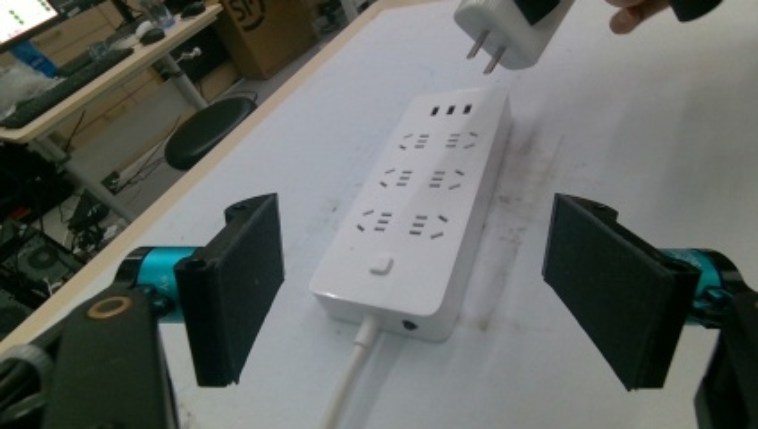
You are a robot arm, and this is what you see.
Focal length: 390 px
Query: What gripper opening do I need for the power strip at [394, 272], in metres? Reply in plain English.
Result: The power strip at [394, 272] measures 0.088 metres across.
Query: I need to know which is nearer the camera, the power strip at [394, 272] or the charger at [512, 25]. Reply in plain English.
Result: Measured from the camera, the closer of the power strip at [394, 272] and the charger at [512, 25] is the charger.
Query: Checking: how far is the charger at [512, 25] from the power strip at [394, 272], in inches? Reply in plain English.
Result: Measured point to point, the charger at [512, 25] and the power strip at [394, 272] are 5.6 inches apart.
